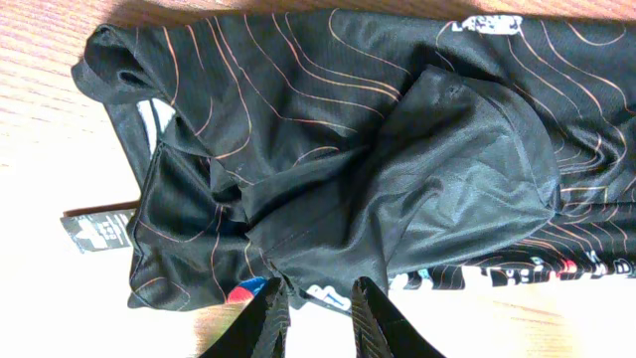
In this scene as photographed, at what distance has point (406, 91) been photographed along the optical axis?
6.76 inches

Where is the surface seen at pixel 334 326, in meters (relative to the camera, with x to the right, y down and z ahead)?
(0.012, 0.123, 0.271)

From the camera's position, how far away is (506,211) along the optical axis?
0.200 m

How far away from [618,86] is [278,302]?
0.813 ft

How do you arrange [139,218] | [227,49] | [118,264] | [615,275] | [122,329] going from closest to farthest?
[227,49], [139,218], [118,264], [122,329], [615,275]

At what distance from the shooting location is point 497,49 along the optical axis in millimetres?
179

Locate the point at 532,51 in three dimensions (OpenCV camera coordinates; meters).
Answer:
(0.122, -0.074, 0.184)

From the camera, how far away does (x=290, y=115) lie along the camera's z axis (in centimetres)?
16.5

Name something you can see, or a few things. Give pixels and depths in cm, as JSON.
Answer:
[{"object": "jersey", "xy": [398, 149], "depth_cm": 16.7}]

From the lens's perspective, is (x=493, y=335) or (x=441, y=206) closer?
(x=441, y=206)

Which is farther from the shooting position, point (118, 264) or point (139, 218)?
point (118, 264)

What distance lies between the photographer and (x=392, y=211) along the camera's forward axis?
0.174 metres

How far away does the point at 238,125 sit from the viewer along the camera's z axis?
0.157 metres

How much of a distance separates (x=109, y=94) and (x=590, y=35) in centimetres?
26.3

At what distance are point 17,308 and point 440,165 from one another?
0.933ft

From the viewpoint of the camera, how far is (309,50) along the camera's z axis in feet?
0.530

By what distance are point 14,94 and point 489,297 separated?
35.7 centimetres

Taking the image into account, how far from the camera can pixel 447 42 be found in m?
0.170
